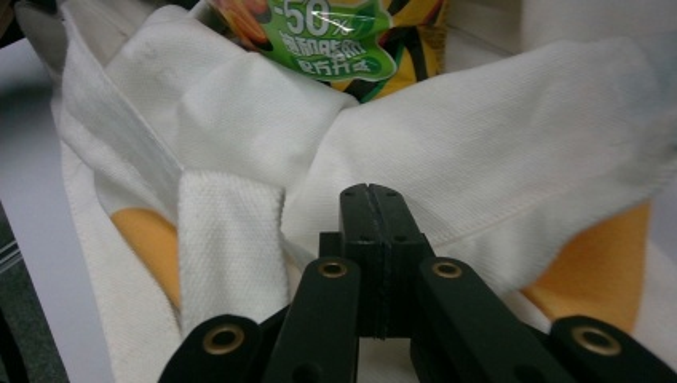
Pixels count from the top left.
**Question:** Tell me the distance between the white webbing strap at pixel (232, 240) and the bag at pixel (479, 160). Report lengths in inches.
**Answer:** around 3.2 in

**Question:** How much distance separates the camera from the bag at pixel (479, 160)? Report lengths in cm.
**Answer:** around 11.1 cm

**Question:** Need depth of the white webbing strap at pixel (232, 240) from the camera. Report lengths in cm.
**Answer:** around 10.3 cm

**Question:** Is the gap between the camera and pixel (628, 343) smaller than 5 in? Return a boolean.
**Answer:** true

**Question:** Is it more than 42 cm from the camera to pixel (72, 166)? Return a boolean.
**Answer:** false

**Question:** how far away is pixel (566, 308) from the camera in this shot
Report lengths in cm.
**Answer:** around 9.7 cm

